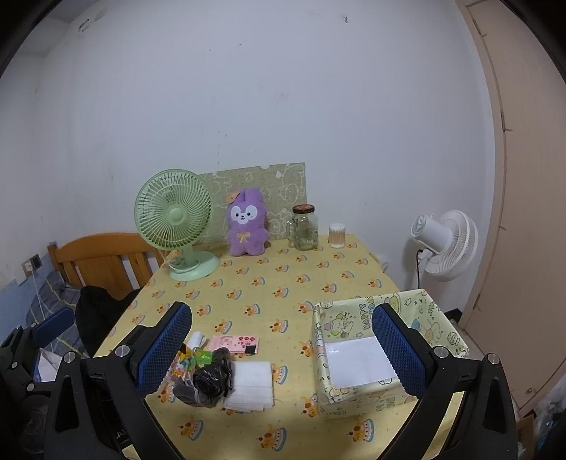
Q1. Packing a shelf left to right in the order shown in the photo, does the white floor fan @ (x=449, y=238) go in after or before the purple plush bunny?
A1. After.

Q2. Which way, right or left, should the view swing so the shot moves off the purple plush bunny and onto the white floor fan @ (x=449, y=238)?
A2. Right.

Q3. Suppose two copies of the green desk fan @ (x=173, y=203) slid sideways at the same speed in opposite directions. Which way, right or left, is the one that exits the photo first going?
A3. Left.

